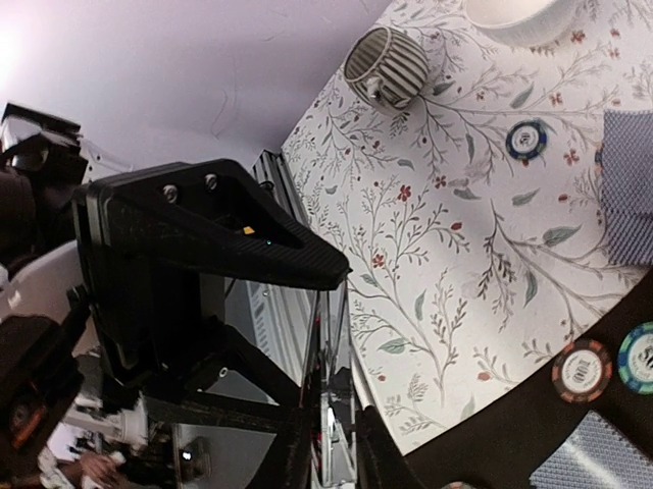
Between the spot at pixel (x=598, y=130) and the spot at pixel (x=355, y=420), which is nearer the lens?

The spot at pixel (x=355, y=420)

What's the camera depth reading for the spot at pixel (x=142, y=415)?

About 33.9in

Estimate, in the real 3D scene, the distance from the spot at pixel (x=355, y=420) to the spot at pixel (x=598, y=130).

About 10.8in

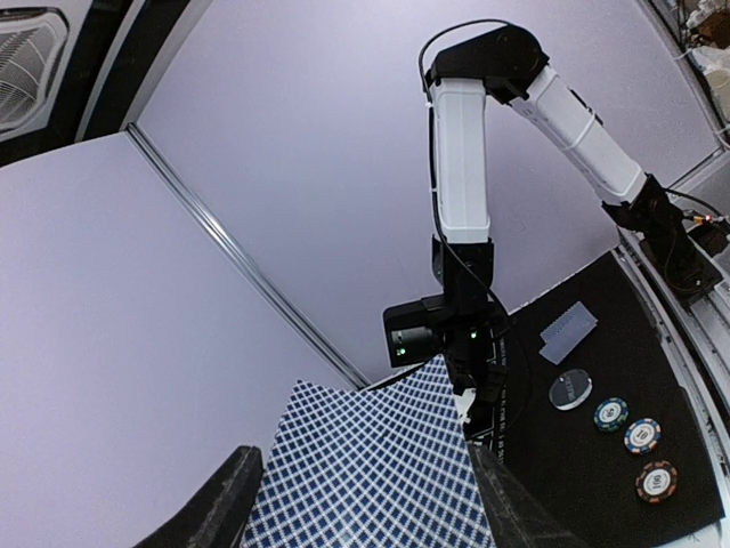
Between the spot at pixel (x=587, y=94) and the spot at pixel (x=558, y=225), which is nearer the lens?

The spot at pixel (x=587, y=94)

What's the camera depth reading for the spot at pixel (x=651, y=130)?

About 21.9in

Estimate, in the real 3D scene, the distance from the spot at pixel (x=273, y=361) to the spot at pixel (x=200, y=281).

About 10.0in

